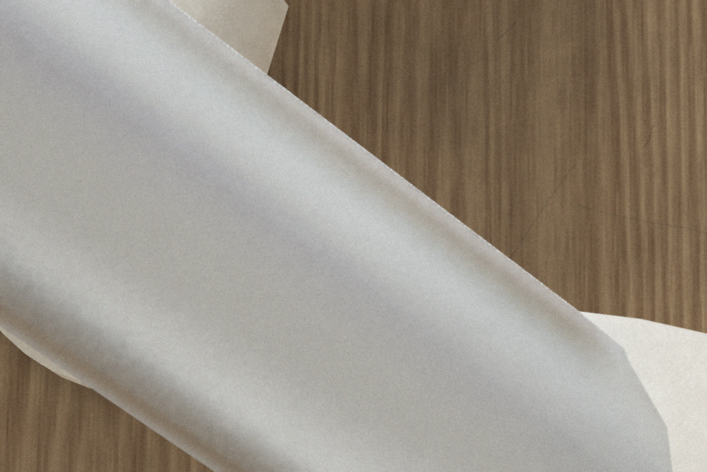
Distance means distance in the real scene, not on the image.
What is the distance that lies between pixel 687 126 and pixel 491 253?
14.09 inches

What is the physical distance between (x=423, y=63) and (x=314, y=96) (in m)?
0.041

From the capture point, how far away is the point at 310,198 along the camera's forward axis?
15.39 inches

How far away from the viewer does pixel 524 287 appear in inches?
16.49

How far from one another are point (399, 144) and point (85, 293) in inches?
15.24

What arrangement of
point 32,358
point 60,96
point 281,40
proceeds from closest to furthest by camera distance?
1. point 60,96
2. point 32,358
3. point 281,40

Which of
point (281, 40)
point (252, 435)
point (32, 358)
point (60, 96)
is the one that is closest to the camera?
point (60, 96)

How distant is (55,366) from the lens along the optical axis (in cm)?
71.6

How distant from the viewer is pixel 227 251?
0.382 m

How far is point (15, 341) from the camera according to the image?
718 millimetres

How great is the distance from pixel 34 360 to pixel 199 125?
1.204ft

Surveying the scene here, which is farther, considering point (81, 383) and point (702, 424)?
point (81, 383)

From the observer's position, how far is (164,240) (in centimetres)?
37.8

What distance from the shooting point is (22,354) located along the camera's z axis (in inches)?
29.50

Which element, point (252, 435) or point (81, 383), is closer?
point (252, 435)

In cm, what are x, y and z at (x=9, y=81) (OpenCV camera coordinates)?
(-5.9, -2.6, 36.8)

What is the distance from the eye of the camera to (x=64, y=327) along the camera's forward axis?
38.9 centimetres

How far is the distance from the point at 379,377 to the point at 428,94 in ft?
1.242

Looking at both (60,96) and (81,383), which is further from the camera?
(81,383)

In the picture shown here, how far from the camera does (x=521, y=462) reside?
1.326 ft

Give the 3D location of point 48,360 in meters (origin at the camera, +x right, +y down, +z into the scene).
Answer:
(-0.102, 0.041, 0.716)

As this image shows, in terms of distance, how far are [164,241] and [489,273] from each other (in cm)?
6.9

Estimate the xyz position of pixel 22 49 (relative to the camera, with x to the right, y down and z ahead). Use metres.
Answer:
(-0.057, -0.032, 0.368)
